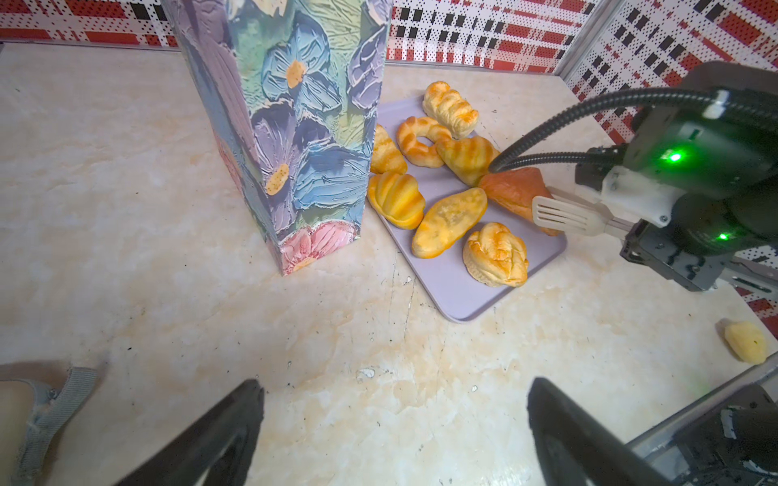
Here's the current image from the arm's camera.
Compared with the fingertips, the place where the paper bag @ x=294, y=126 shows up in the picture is higher.
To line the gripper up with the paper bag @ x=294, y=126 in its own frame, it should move 66 millimetres left and 69 millimetres up.
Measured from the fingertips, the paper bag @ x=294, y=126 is 169 millimetres away.
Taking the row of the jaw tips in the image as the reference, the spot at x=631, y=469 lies below it.
